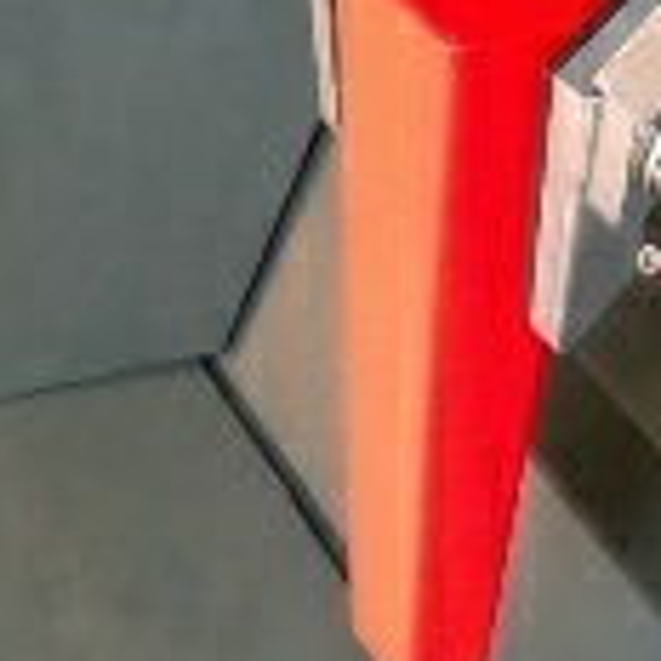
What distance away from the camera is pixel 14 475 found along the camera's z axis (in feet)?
1.675

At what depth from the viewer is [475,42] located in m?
0.109

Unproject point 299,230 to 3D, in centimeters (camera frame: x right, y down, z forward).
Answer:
(-1.6, -4.0, 48.2)

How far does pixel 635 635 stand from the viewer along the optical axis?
0.368 metres

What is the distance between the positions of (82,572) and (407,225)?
0.389 metres

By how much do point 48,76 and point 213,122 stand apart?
8.2 centimetres

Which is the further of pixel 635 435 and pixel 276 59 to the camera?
pixel 276 59

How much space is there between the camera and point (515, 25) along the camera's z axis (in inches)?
4.37

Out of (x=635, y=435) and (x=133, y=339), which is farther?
(x=133, y=339)

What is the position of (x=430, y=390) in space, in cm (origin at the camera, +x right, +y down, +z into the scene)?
(1.7, 0.8, 15.1)

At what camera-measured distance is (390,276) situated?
0.144 metres

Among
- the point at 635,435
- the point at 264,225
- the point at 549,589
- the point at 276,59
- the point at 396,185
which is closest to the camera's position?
the point at 396,185

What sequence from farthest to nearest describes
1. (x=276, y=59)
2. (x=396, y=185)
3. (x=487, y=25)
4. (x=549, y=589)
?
1. (x=276, y=59)
2. (x=549, y=589)
3. (x=396, y=185)
4. (x=487, y=25)

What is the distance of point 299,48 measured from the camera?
0.450 m

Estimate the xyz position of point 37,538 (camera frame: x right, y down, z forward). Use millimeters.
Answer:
(-155, 84, 492)

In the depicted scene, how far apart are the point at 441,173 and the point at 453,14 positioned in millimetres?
17

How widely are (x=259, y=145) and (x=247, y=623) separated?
0.184m

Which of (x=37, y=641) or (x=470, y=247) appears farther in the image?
(x=37, y=641)

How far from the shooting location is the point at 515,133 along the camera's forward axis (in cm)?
11.8

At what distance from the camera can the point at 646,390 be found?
0.355 meters

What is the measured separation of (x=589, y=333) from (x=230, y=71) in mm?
206

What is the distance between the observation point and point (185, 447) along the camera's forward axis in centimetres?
50.4

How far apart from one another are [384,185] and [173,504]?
37.7 centimetres
